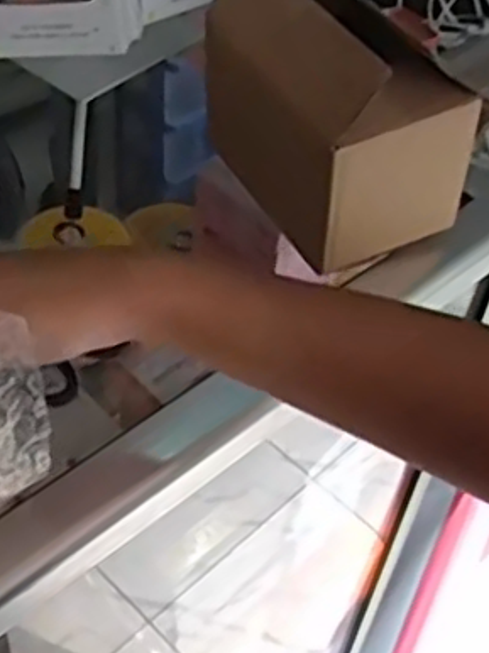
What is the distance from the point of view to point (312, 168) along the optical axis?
1.453 ft

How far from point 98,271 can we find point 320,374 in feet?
0.290

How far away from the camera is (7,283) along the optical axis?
1.007 ft

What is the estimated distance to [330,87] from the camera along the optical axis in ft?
1.382

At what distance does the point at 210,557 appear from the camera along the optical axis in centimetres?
146.3

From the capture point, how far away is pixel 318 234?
46.4 cm

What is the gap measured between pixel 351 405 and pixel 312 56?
0.569 feet

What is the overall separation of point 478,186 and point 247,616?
3.473ft

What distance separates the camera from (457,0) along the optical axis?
1145 mm

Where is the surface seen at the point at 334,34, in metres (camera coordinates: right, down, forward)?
(0.040, -0.131, 0.429)

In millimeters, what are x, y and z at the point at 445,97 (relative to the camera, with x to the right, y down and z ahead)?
(90, -103, 435)

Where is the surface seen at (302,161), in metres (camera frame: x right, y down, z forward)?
(0.026, -0.078, 0.450)

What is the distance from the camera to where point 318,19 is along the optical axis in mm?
437

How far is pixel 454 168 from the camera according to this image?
0.472 meters

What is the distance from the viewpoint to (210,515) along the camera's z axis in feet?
4.838

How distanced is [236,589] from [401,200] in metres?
1.099
